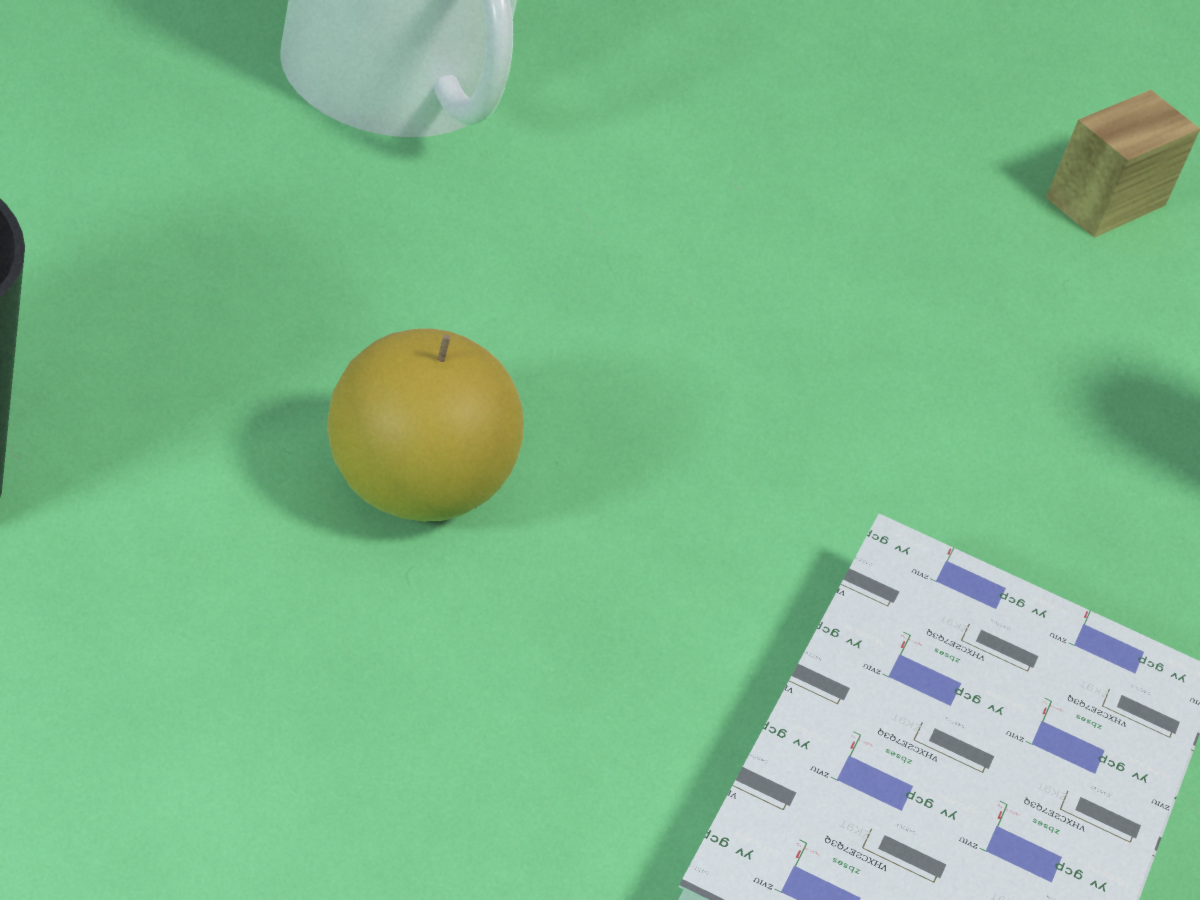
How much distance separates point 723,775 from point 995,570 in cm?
12.9

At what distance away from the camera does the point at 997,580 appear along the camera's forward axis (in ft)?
3.167

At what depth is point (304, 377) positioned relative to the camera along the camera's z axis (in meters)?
1.000

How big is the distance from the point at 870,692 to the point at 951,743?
3.1cm

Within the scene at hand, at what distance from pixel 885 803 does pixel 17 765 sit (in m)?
0.268

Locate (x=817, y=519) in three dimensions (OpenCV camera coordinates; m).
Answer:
(0.077, 0.025, 1.004)

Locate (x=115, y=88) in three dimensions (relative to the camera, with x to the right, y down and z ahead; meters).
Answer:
(-0.188, -0.140, 1.092)

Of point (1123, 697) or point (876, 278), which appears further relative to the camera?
point (876, 278)

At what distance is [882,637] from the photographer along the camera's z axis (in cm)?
93.4

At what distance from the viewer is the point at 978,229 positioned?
1.145 m

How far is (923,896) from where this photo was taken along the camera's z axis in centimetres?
85.9

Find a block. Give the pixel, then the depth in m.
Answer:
[1122,163], 1.133 m

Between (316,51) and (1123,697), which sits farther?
(316,51)

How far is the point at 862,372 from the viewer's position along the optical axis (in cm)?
106.6

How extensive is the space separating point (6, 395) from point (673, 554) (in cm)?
23.6

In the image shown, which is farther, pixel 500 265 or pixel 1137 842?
pixel 500 265

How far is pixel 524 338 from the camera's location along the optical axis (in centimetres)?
103.9

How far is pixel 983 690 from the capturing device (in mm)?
927
